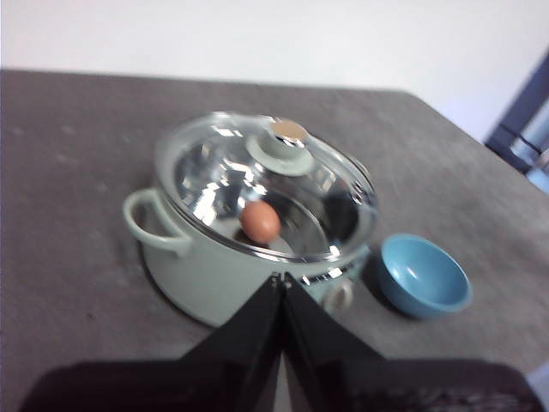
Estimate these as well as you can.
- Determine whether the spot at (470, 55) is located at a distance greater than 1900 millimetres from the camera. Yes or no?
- No.
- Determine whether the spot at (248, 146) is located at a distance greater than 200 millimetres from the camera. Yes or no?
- Yes.
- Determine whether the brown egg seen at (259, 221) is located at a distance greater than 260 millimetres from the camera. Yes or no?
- Yes.
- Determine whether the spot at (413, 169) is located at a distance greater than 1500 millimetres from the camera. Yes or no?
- No.
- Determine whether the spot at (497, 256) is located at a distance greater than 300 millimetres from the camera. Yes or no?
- Yes.
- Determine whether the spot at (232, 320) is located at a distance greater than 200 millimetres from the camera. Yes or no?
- No.
